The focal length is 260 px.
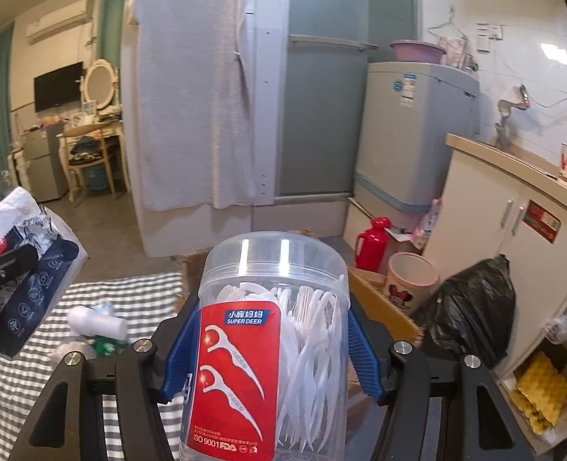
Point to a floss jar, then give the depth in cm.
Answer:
[269,349], 6.7 cm

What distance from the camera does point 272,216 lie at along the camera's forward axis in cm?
142.5

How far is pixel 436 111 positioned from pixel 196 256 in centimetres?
102.3

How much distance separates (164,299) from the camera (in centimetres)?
40.0

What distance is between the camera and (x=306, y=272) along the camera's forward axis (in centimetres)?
8.8

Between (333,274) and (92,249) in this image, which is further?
(92,249)

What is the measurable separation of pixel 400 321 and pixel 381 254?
877 millimetres

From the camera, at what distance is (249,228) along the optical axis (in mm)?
1383

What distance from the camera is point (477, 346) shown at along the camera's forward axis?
0.592m

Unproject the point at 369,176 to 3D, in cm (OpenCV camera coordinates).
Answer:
(44.2, -27.7, 124.7)

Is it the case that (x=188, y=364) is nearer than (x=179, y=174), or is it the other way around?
(x=188, y=364)

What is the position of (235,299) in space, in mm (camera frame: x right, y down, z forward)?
(-15, 22, 78)

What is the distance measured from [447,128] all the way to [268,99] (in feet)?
2.697

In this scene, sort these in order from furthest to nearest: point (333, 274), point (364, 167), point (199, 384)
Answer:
1. point (364, 167)
2. point (333, 274)
3. point (199, 384)

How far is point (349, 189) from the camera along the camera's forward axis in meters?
1.485

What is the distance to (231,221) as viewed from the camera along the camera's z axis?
4.351 ft

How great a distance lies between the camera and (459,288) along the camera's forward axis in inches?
28.27

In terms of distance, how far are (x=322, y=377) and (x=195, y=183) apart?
1178mm
